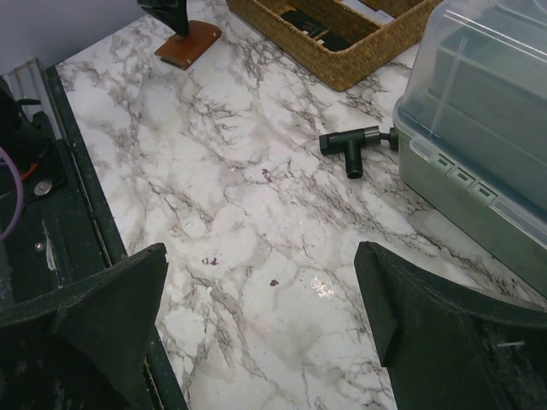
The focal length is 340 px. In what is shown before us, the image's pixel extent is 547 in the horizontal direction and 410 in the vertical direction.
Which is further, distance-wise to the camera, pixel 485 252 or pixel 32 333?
pixel 485 252

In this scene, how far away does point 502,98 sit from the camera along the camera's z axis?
218 mm

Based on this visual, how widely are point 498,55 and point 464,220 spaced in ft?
0.595

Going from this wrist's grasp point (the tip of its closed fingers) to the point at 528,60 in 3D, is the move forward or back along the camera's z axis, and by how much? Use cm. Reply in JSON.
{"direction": "forward", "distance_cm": 4.6}

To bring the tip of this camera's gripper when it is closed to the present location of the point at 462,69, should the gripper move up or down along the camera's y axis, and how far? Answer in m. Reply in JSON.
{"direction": "up", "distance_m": 0.115}

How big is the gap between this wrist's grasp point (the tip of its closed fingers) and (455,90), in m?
0.198

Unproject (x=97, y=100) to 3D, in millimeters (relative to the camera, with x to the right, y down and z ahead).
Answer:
(-324, -194, 601)

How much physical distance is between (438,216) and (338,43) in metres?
0.325

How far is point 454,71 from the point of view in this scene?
0.772 ft

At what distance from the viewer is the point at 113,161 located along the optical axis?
0.518 m

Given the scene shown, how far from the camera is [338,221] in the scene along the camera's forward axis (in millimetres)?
395

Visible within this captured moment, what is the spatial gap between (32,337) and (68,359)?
1.5cm

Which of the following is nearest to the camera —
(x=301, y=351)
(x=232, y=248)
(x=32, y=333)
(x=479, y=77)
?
(x=32, y=333)

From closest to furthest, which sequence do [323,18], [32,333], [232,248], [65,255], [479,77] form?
[32,333] → [479,77] → [232,248] → [65,255] → [323,18]

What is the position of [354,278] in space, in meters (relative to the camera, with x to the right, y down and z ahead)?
(0.084, 0.077, 0.360)

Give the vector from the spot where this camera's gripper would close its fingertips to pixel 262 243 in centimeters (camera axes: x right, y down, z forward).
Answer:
(-1.0, 2.3, 25.3)

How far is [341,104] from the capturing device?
1.571 feet

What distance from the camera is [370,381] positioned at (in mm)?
313

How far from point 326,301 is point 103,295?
0.948 feet

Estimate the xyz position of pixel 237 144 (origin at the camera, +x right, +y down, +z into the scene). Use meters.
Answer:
(-0.056, -0.090, 0.482)

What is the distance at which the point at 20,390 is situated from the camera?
6.6cm

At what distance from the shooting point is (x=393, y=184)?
40.4 centimetres

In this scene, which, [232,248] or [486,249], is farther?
[232,248]

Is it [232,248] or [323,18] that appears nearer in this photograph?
[232,248]

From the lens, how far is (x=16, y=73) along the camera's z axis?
69.7 cm

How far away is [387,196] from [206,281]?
23.6cm

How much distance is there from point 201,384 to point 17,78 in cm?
73.4
